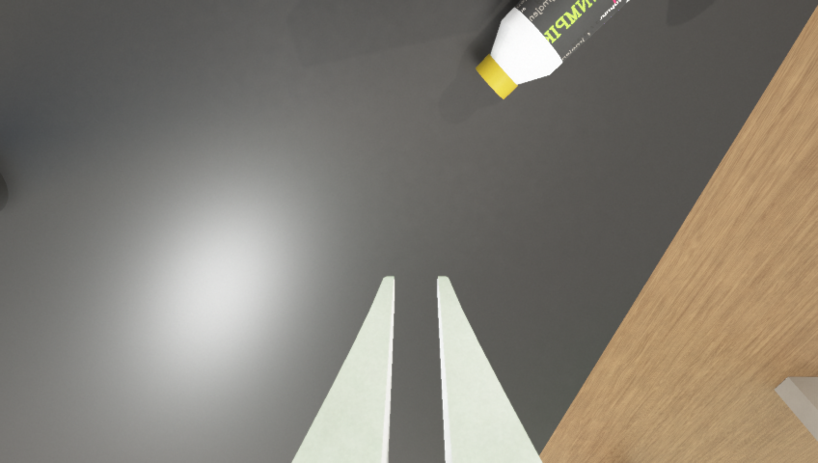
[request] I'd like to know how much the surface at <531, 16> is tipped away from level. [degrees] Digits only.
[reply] 49
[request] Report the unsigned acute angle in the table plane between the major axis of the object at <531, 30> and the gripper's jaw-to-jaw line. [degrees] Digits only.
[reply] 46
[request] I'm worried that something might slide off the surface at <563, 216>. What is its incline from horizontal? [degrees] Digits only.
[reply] 0
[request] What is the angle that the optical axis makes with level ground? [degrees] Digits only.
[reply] 52
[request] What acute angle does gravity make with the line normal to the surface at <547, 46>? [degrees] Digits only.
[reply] 1
